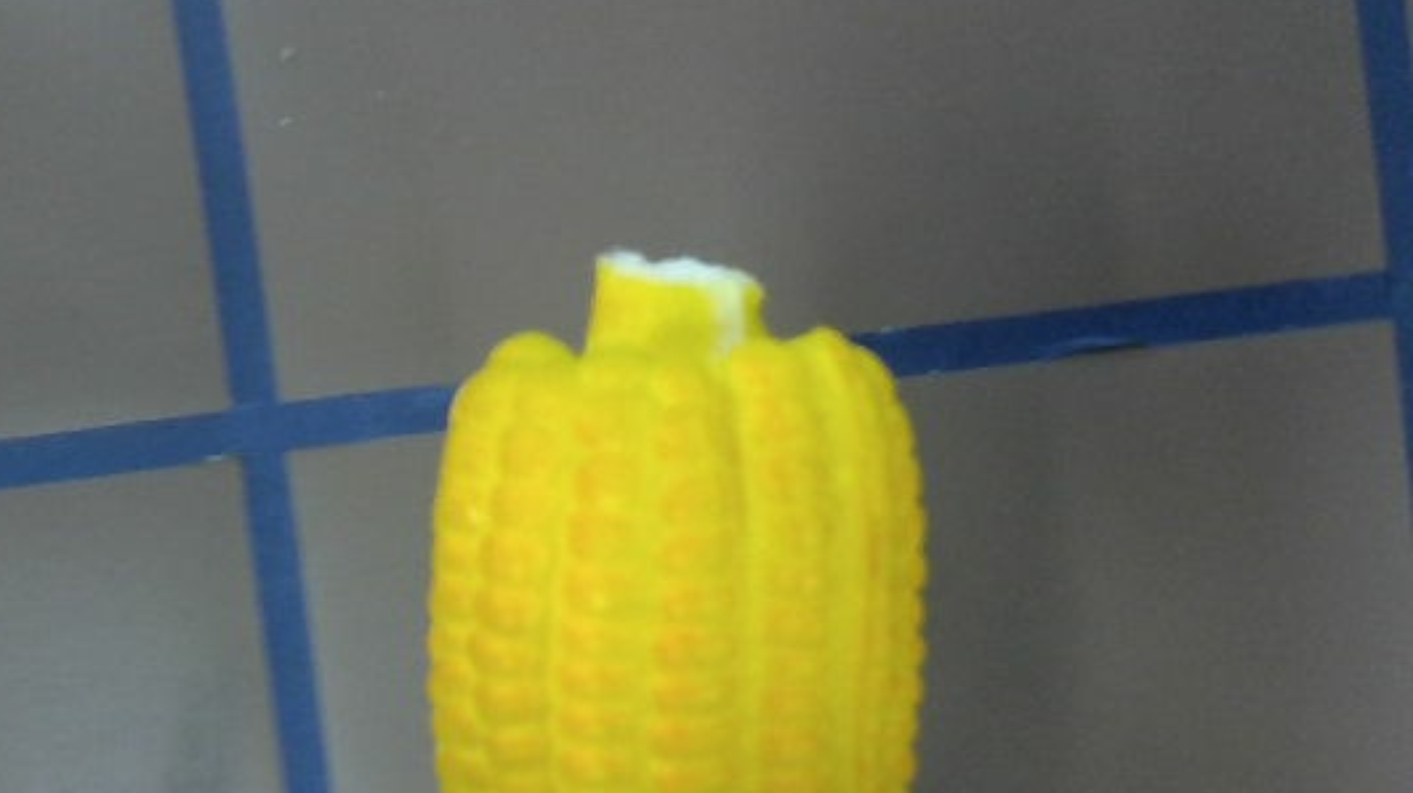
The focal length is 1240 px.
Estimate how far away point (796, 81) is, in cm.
24.4
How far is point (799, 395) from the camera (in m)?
0.12
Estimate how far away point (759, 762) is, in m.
0.11
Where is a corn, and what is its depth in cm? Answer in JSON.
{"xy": [677, 549], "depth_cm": 11.3}
